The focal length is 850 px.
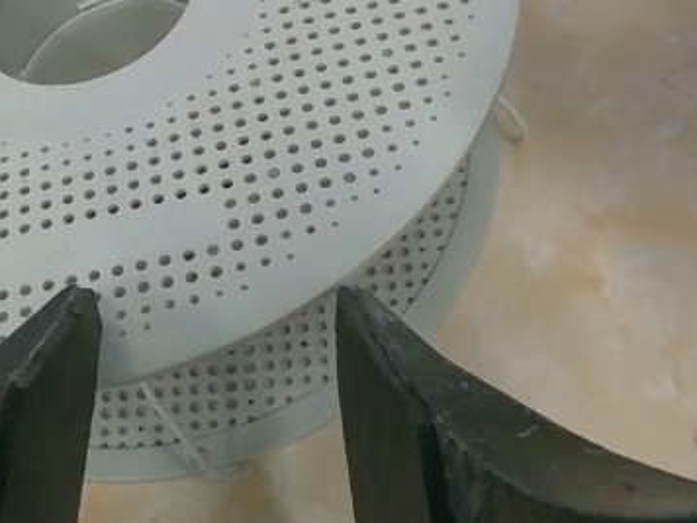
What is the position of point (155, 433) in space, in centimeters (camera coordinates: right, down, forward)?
(-4.8, 4.3, 20.8)

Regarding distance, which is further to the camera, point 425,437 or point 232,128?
point 232,128

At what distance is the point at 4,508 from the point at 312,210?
0.085 meters

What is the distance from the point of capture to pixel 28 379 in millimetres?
97

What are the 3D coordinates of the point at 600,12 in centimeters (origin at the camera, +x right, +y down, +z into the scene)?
(7.4, -7.4, 26.1)

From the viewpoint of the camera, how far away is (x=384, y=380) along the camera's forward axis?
109 millimetres

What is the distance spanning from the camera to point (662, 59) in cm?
25.1

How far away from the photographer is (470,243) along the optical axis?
228 millimetres

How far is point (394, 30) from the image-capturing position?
17.3 centimetres

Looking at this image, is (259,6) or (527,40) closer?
(259,6)

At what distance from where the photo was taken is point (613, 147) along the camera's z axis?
0.782ft

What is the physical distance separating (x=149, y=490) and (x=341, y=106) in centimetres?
10.4

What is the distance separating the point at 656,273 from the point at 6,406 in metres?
0.173

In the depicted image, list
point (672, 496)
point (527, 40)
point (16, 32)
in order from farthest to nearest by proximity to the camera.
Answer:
point (527, 40)
point (16, 32)
point (672, 496)

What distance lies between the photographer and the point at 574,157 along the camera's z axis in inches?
9.37

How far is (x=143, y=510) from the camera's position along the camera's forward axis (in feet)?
0.658

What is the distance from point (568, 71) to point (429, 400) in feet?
0.580

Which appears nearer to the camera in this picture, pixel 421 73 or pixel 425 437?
pixel 425 437

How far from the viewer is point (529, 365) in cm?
21.2

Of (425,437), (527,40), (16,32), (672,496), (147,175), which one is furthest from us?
(527,40)

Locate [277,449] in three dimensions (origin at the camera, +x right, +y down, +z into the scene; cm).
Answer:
(-1.8, 4.5, 20.6)

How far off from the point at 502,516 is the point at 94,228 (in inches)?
4.30

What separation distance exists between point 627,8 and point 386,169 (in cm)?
14.0
